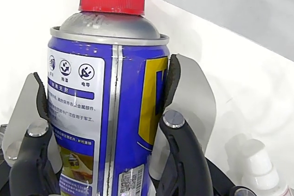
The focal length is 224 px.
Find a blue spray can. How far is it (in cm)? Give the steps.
Pixel: (114, 107)
Edges: (47, 78), (163, 85)
Apparent size = sqrt((163 - 47)^2 + (85 - 78)^2) = 116 px
Actual size: about 5.3 cm
Depth = focal length * actual size / apparent size = 224 * 5.3 / 116 = 10.2 cm
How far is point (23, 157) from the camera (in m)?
0.076
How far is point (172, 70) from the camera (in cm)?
10.6
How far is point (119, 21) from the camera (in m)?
0.097
